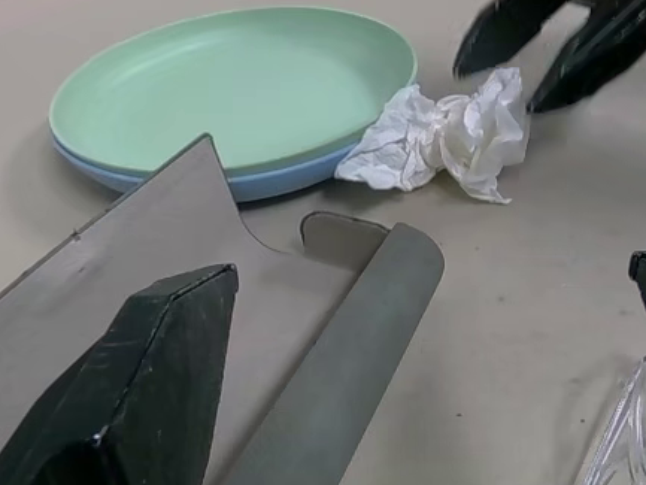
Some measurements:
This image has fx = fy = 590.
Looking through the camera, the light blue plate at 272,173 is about 0.249 metres away.
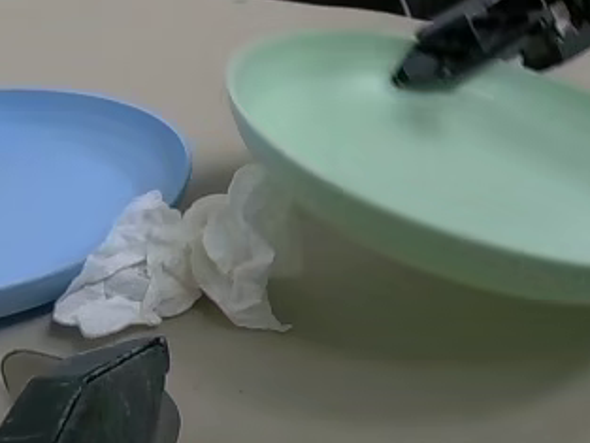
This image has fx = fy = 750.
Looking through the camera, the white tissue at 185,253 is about 0.266 metres away.
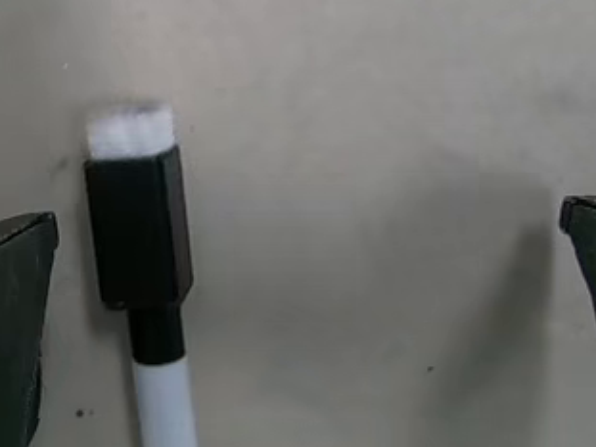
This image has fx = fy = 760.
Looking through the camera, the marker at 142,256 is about 0.114 metres away.
